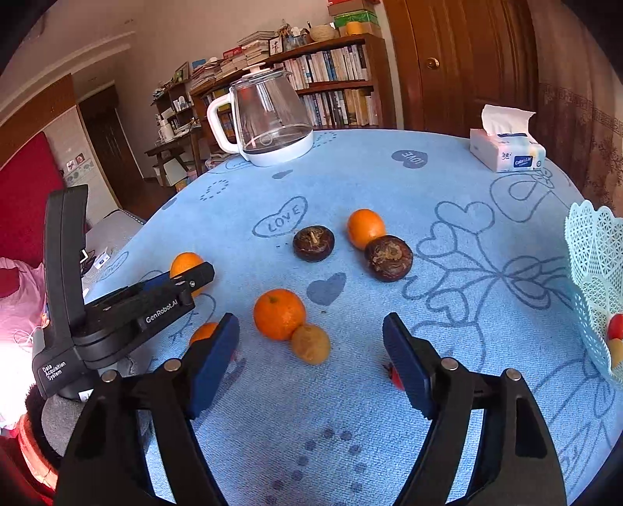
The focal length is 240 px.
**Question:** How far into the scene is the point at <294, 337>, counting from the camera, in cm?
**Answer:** I'd estimate 16 cm.

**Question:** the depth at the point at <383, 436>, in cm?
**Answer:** Close to 11 cm.

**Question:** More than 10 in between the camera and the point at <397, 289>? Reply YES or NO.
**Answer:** NO

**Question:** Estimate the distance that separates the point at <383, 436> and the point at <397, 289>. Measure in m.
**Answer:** My estimate is 0.12 m.

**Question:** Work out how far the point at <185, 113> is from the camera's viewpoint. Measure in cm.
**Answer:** The camera is 197 cm from the point at <185, 113>.

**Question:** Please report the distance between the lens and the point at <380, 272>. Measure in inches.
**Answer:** 7 in from the camera.

